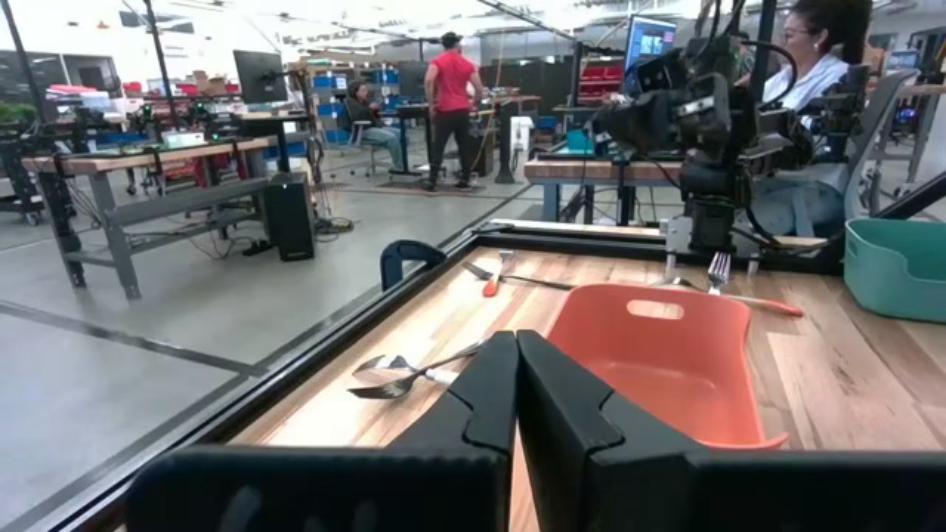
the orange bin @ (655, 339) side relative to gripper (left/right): right
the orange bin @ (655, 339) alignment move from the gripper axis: right by 15.0 centimeters, down by 14.9 centimeters
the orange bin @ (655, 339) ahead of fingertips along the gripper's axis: 28.5 centimeters
